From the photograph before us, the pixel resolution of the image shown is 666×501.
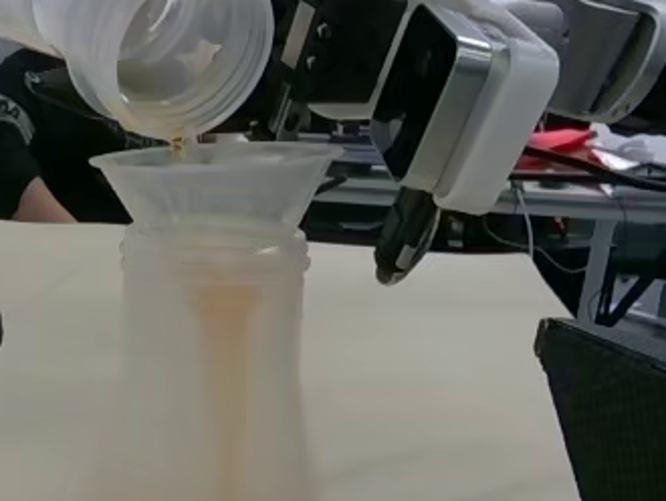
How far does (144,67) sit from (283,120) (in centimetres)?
4.7

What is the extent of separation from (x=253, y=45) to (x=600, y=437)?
0.444ft

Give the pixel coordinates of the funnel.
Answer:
(208, 182)

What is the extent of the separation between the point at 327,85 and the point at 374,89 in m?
0.013

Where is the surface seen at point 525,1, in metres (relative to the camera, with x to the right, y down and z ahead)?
(0.063, -0.083, 0.282)

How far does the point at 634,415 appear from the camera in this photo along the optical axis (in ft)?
0.276

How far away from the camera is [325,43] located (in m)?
0.221

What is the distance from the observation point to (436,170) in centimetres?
20.3

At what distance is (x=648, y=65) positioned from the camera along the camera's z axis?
1.010ft

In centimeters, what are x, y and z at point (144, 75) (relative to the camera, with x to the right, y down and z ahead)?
(-4.6, -4.2, 19.0)

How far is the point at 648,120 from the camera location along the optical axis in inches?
13.07

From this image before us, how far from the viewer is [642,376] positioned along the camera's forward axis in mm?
83

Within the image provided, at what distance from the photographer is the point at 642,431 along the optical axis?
83 millimetres

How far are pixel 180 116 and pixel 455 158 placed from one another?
67 mm

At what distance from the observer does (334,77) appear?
0.743ft
